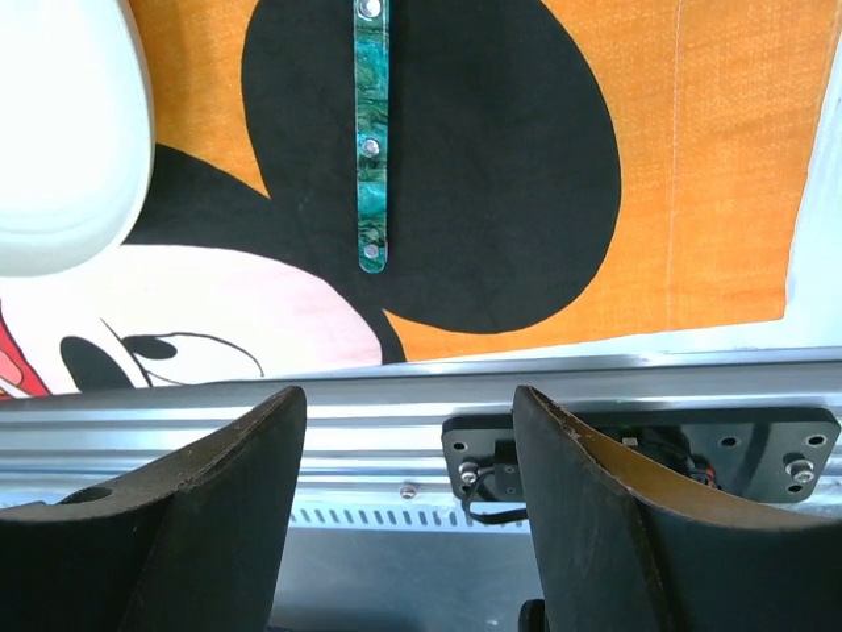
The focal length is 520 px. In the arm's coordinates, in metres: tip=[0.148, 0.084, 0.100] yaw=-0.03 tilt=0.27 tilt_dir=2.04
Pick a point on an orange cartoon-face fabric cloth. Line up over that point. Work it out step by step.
Orange cartoon-face fabric cloth: pixel (600, 157)
Going straight down, the gripper lands at: (437, 246)
Gap right in the image ≈ 0.058 m
Gap up in the image ≈ 0.042 m
Image right, in the arm's axes = (cos(yaw), sin(yaw)) = (cos(-0.03), sin(-0.03)) = (1.000, -0.030)
Image up, in the arm's axes = (-sin(yaw), cos(yaw)) = (0.030, 1.000)
Move = gap right × image right + gap up × image up = 0.058 × (1.000, -0.030) + 0.042 × (0.030, 1.000) = (0.059, 0.040) m
New position = tip + move = (0.148, 0.084) + (0.059, 0.040) = (0.207, 0.124) m
Distance to move = √(0.059² + 0.040²) = 0.071 m
Lined up before the move (within 0.02 m)? 0.071 ≥ 0.02, so no
